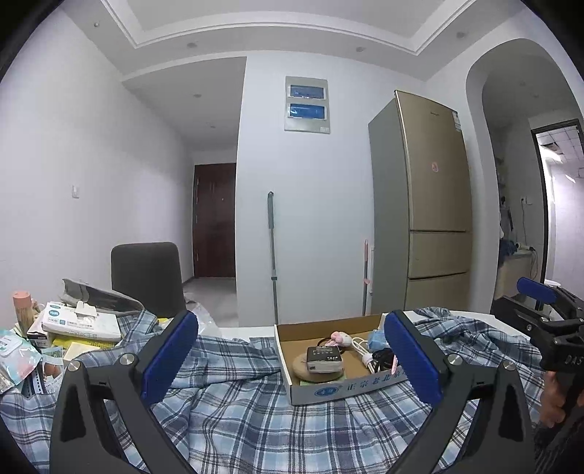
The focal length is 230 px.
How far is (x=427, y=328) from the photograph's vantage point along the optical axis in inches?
15.28

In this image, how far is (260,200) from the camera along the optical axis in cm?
142.9

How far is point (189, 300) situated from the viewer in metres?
2.777

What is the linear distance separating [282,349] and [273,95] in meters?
1.636

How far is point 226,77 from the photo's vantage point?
164.8cm

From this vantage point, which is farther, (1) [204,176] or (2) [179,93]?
(1) [204,176]

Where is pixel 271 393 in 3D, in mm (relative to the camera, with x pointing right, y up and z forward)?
(-29, -210, 270)

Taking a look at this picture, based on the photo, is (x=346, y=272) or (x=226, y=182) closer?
(x=346, y=272)

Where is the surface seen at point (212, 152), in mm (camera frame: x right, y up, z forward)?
(-1519, 1795, 3852)

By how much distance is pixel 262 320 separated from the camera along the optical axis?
147.6 centimetres

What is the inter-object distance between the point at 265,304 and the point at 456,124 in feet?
5.834

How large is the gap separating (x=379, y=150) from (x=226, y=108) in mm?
2040

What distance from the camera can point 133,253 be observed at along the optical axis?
811 mm

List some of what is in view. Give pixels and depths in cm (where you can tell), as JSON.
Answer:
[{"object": "pink-capped bottle", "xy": [22, 306]}, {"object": "gold fridge", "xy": [427, 226], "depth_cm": 102.6}, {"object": "blue plaid shirt", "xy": [237, 408], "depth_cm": 21.8}, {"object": "mop", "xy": [272, 255], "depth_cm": 143.6}, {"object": "dark chair", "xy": [146, 277], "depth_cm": 85.9}]

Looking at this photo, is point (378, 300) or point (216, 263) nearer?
point (378, 300)

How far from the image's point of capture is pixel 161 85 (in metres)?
1.542

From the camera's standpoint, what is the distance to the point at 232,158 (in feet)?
12.801

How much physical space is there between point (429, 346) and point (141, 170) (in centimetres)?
281.3
